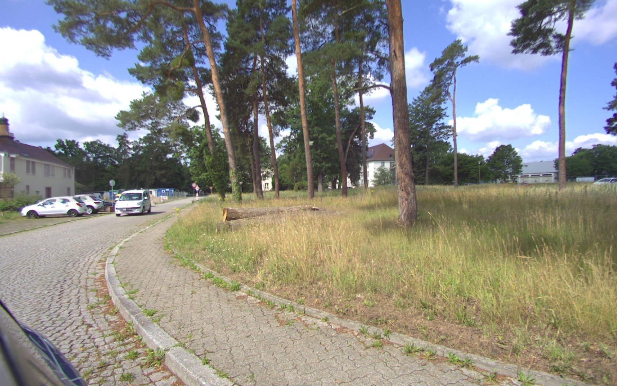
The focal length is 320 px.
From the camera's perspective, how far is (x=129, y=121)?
2620 centimetres

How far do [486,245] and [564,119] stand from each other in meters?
28.1

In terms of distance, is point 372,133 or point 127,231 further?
point 372,133

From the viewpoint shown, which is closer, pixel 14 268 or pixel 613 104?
pixel 14 268

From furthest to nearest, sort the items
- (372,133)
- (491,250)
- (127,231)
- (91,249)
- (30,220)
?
(372,133) > (30,220) > (127,231) > (91,249) > (491,250)

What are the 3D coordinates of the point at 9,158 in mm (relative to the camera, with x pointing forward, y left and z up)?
(75059, 68858, 7622)

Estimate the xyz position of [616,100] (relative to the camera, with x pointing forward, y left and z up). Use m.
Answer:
(28.69, -28.00, 7.97)

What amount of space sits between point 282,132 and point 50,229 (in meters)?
22.6

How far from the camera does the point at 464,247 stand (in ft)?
15.9

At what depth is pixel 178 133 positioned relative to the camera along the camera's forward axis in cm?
2440

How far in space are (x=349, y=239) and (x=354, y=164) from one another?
215ft

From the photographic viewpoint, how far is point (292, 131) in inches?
2514

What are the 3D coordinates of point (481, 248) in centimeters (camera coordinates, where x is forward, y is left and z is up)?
(486, -270, -83)

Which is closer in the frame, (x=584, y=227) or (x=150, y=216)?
(x=584, y=227)

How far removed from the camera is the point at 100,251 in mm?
9118

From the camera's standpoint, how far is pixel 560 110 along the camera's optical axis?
25660mm

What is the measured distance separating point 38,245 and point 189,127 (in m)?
21.5

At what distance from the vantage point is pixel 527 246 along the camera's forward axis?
16.1ft

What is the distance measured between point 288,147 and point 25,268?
2743 inches

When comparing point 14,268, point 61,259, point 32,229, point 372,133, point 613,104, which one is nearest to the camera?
point 14,268

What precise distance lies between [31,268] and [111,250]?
7.14 ft

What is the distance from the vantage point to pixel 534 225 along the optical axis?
18.8 ft

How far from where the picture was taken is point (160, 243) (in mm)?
9283
